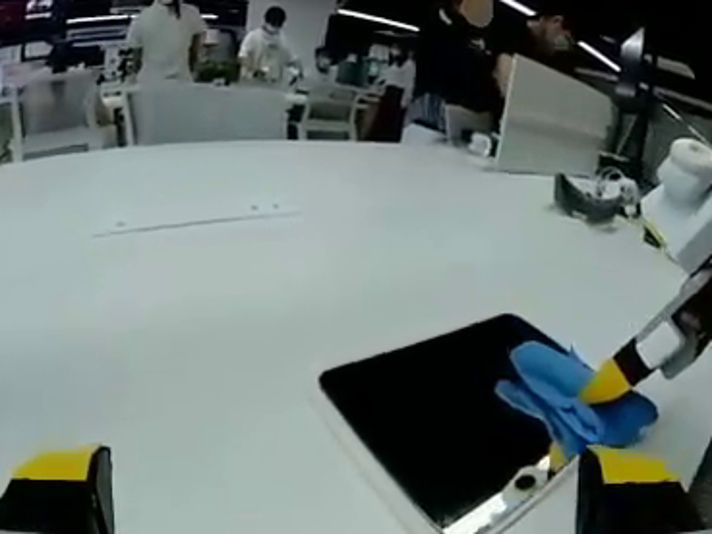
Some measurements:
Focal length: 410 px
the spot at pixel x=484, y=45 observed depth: 148cm
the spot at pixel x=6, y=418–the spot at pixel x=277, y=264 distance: 33cm
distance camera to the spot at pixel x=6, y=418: 20cm
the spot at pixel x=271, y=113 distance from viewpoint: 126cm
